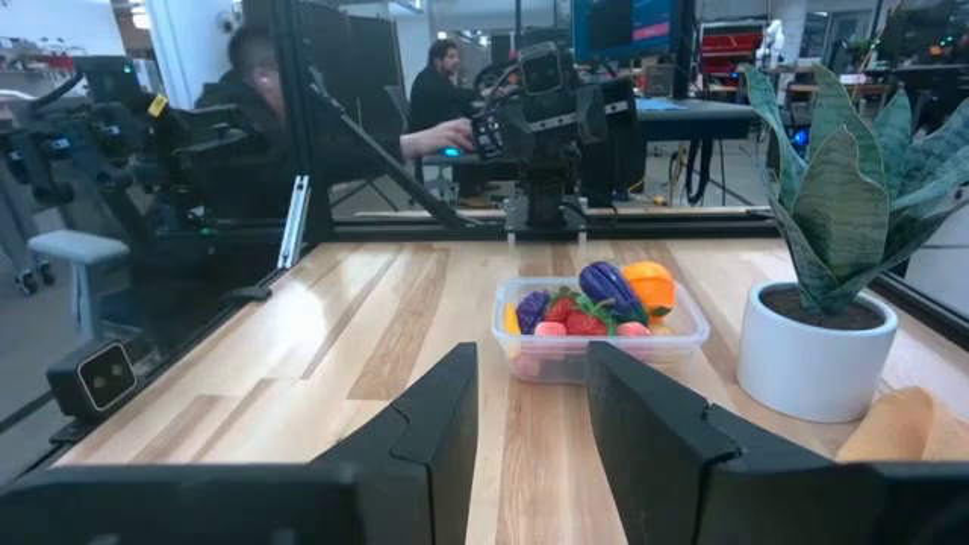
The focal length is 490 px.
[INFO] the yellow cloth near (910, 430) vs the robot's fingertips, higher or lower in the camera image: Lower.
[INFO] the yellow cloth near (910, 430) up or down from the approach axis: Down.
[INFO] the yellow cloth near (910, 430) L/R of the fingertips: Right.
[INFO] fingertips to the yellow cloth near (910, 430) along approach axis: 6.6 in.
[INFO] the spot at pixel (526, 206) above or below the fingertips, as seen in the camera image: Above.
